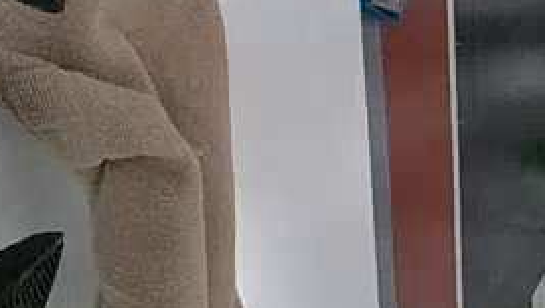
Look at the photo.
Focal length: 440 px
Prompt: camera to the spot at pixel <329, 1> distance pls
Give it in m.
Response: Estimated at 0.430 meters.

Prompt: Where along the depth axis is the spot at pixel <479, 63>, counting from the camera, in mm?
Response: Roughly 3204 millimeters.

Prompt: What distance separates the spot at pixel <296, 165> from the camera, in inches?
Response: Maybe 16.2 inches.

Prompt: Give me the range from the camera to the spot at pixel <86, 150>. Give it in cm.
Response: Approximately 23.1 centimeters.

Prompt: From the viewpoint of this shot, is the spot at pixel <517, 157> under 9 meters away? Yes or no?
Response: Yes.

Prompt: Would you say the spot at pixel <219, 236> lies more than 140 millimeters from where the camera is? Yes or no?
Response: Yes.

